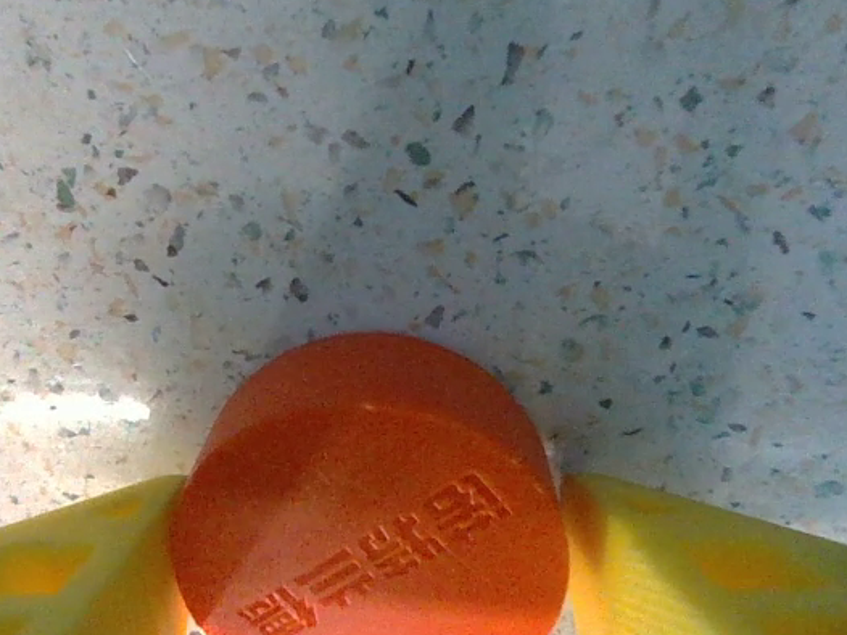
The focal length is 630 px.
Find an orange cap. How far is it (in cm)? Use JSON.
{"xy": [369, 508], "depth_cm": 7.7}
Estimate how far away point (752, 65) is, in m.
0.073
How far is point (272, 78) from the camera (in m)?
0.078
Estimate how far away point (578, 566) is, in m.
0.086
